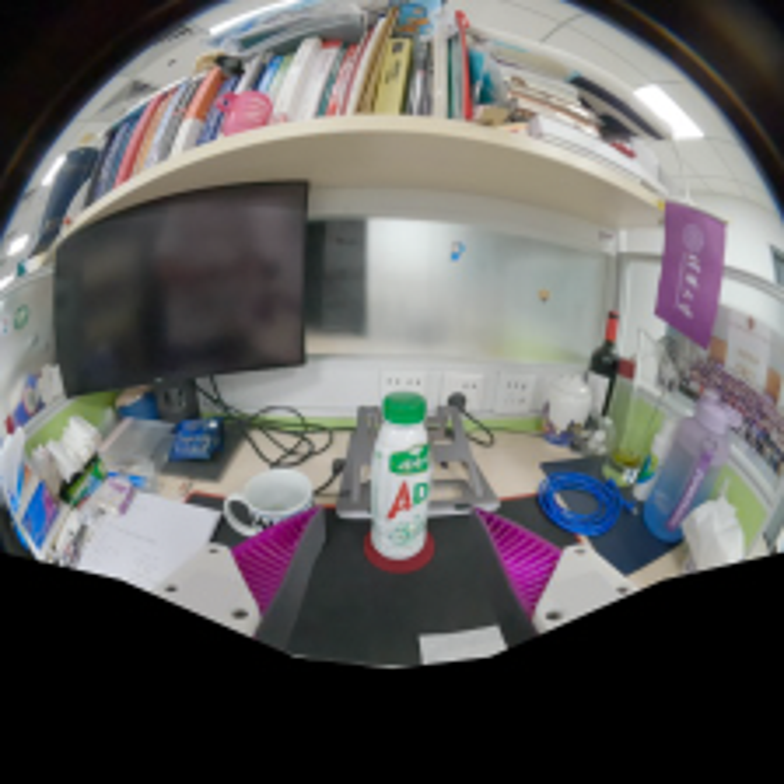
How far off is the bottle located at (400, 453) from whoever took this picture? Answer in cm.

28.0 cm

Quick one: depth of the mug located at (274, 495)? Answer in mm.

334 mm

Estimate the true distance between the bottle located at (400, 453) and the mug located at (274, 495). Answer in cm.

17.3 cm

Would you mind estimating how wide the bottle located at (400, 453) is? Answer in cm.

5.5 cm

